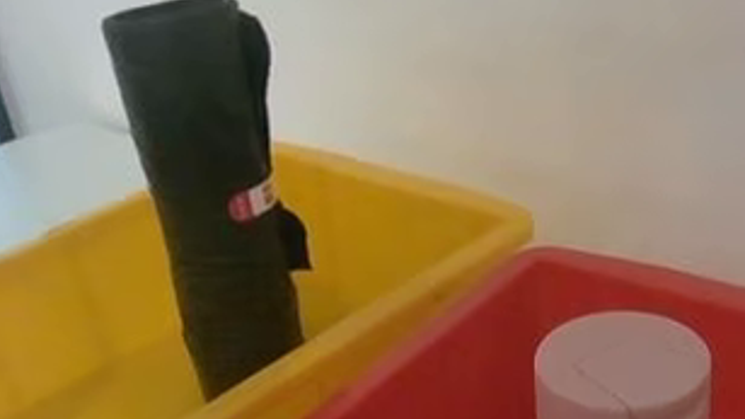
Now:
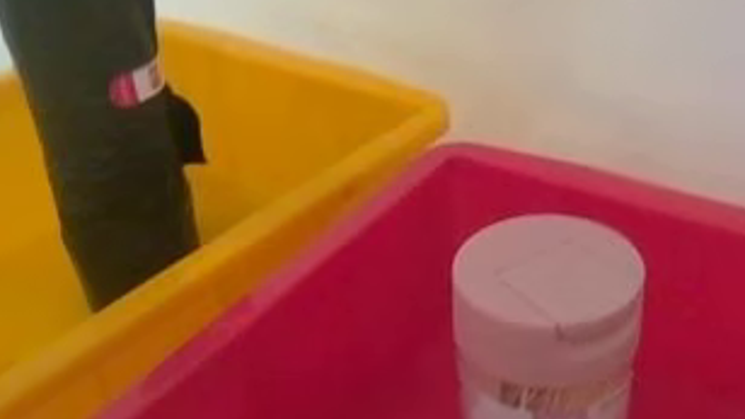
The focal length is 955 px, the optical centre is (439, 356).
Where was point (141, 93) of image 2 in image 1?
[256, 208]
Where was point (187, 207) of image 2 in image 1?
[293, 308]
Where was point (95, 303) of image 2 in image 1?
[209, 394]
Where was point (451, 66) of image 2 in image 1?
[537, 178]
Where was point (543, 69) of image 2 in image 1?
[623, 179]
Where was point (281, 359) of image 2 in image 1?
out of view
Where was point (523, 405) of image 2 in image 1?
out of view
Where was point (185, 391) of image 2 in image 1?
out of view
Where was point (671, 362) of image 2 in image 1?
out of view
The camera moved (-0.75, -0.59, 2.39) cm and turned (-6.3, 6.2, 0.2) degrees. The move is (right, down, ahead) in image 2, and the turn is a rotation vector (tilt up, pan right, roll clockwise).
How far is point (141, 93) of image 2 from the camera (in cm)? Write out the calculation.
Match in image 1: (256, 208)
Lens distortion: small
Without the rotation = (256, 208) rotated by (6.3, -6.2, -0.2) degrees = (139, 93)
Shift in x = 139 - 141 = -2 px, too small to triangulate
Depth by eye ≈ 31.4 cm
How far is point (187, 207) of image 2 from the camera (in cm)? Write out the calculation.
Match in image 1: (293, 308)
Lens distortion: small
Without the rotation = (293, 308) rotated by (6.3, -6.2, -0.2) degrees = (182, 200)
Shift in y = 200 - 207 = -7 px, too small to triangulate
Depth by eye ≈ 34.9 cm
